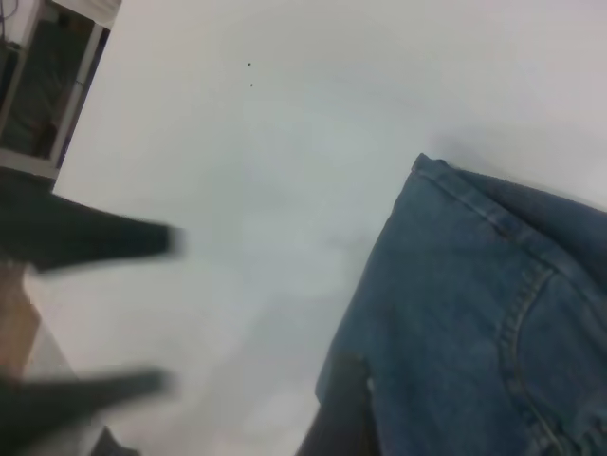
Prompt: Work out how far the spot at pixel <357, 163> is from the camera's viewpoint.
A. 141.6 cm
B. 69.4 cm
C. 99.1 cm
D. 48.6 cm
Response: D

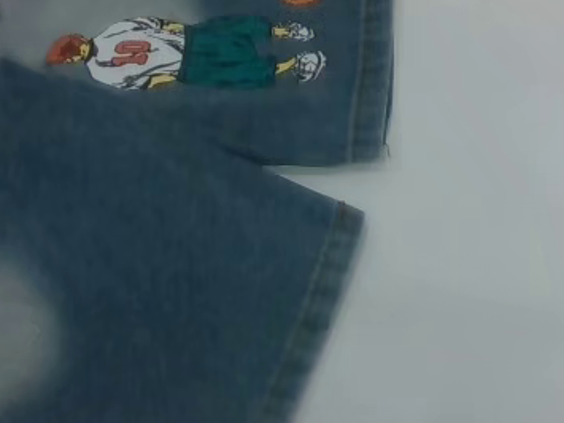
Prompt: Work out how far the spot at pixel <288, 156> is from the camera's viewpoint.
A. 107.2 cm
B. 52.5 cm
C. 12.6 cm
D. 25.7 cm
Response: B

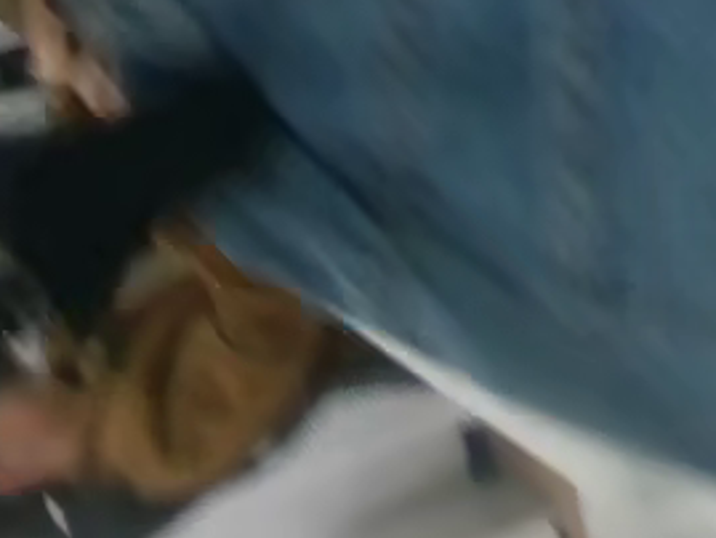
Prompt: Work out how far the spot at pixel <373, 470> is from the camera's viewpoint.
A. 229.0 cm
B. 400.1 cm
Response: B

